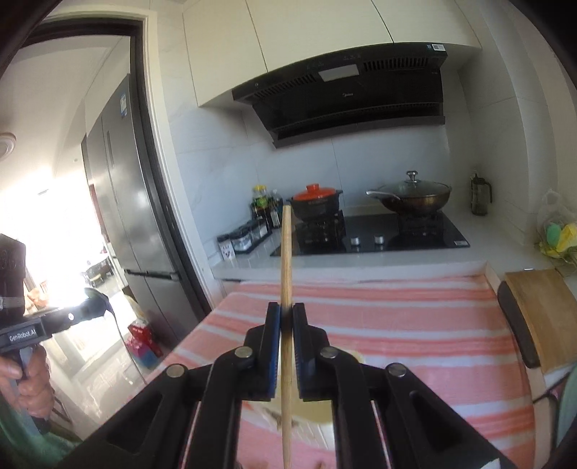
Which is farther out, the point at (326,168) or the chopstick at (286,253)?
The point at (326,168) is more distant.
Is the point at (372,321) or is the point at (250,191) the farther one from the camera?
the point at (250,191)
For this photo, is the point at (297,415) or the point at (283,254) closer to the camera?
Closer: the point at (283,254)
Checking: how far is the point at (357,376) from my camera right now?
The point at (357,376) sits about 2.5 inches away.
From where this photo was taken, how far away is the point at (368,263)?
It's about 25.5 inches away.
